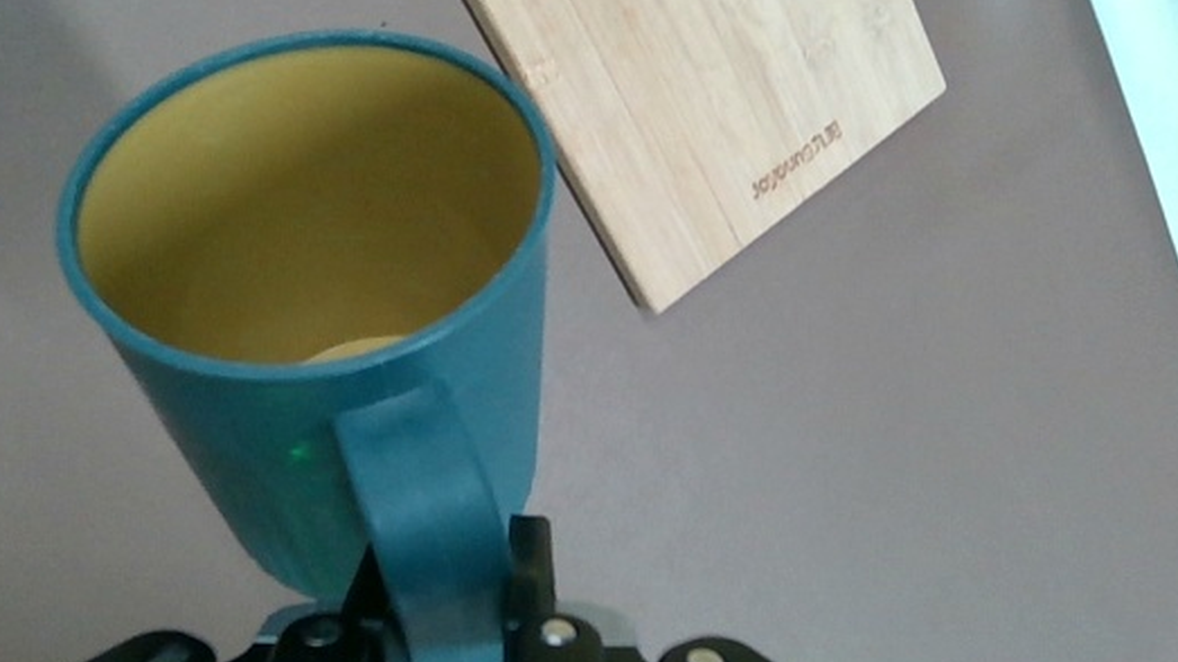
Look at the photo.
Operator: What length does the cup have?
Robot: The length of the cup is about 101mm.
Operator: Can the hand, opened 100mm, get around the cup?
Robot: Yes.
